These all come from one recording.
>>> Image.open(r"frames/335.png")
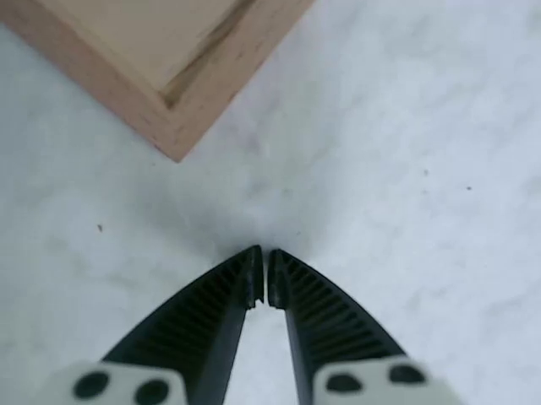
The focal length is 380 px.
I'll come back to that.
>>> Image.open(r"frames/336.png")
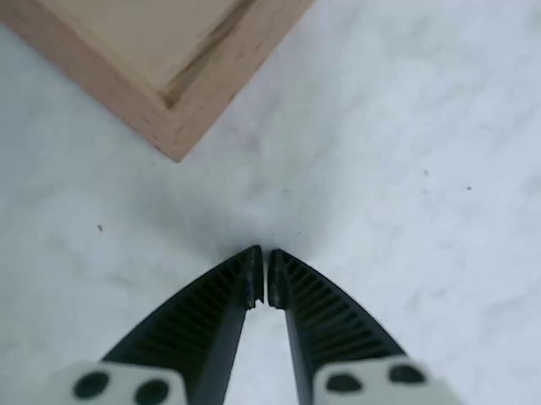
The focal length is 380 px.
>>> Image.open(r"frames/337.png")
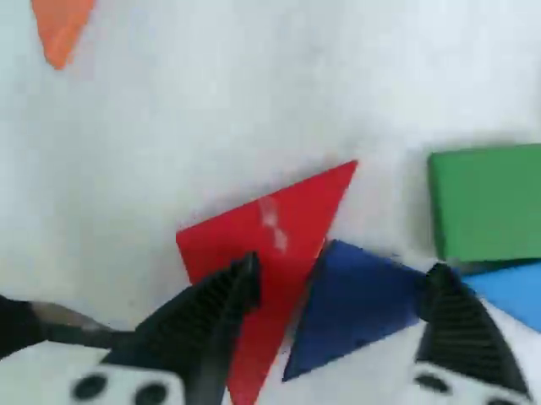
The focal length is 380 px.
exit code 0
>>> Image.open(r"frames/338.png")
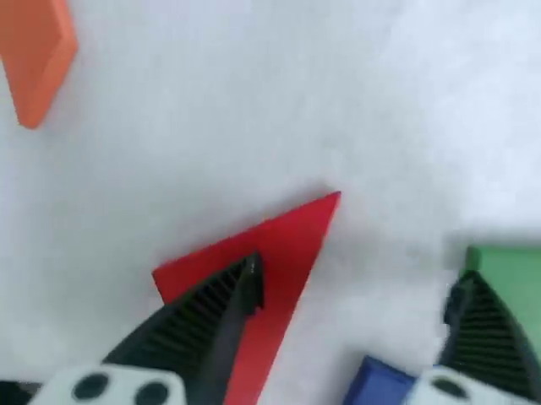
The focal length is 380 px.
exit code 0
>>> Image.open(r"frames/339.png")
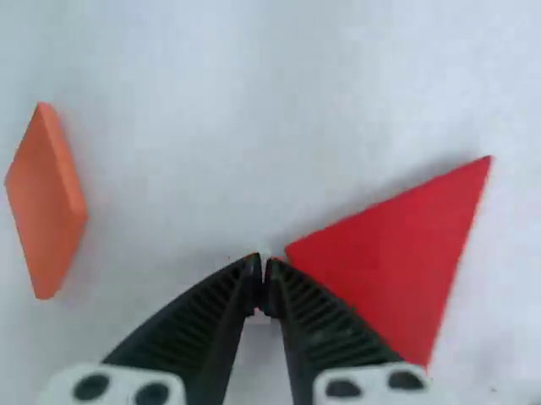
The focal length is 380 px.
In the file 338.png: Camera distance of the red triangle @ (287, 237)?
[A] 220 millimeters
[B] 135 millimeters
[B]

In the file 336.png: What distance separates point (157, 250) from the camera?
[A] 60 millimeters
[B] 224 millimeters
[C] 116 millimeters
[C]

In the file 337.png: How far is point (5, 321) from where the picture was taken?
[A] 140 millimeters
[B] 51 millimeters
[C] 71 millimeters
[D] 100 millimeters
[A]

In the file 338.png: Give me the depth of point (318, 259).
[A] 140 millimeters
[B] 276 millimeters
[A]

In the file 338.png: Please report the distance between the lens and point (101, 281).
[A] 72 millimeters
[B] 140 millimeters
[B]

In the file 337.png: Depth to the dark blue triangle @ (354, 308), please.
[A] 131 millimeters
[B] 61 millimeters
[A]

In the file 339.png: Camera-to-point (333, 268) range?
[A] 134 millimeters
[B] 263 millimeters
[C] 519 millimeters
[A]

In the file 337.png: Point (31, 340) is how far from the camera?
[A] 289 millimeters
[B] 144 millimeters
[B]

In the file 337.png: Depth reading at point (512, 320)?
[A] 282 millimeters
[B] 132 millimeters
[B]

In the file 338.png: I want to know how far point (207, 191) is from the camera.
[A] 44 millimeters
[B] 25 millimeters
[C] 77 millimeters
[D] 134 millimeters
[D]

